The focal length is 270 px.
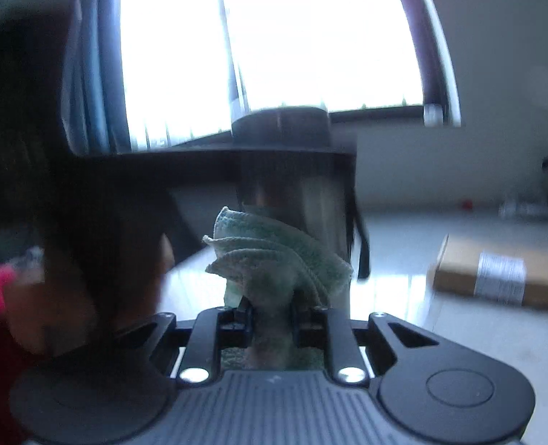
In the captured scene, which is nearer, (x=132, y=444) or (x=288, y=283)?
(x=132, y=444)

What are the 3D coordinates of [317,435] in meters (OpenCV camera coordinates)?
(0.008, 0.041, 0.039)

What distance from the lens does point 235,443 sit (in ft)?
0.123

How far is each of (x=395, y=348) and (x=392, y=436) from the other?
0.029 m

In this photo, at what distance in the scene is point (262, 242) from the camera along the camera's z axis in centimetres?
10.7

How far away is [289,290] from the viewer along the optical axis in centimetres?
10.2

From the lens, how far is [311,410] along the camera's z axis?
46 mm

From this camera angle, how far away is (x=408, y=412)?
0.136 feet

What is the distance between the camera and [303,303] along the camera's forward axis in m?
0.101

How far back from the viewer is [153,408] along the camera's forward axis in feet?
0.144

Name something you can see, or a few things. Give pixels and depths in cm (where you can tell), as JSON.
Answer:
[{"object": "cardboard box", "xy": [496, 273]}, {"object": "bunched green cloth", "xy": [276, 258], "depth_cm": 10.2}]

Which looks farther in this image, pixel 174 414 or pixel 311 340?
pixel 311 340

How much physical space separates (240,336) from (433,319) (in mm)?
400

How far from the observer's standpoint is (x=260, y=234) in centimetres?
11.3

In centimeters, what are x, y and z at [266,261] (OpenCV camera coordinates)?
(-0.3, 1.5, 10.2)

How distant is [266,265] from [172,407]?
0.209ft
